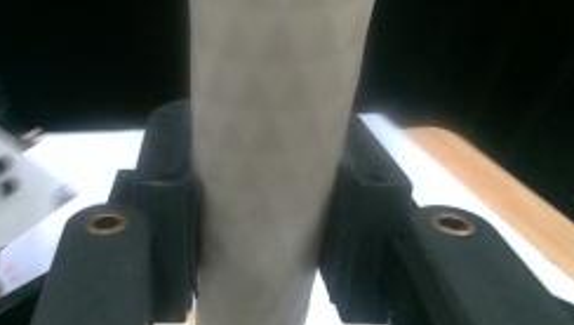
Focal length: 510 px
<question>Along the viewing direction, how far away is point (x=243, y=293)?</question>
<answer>88 millimeters.</answer>
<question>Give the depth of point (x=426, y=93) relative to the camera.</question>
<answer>1437 millimeters.</answer>
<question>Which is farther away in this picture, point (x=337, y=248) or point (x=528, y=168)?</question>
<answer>Point (x=528, y=168).</answer>
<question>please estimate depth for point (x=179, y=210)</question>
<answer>76 millimeters.</answer>
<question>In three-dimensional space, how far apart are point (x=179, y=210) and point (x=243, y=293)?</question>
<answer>21 millimeters.</answer>
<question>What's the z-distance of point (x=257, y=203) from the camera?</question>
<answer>77 millimeters.</answer>
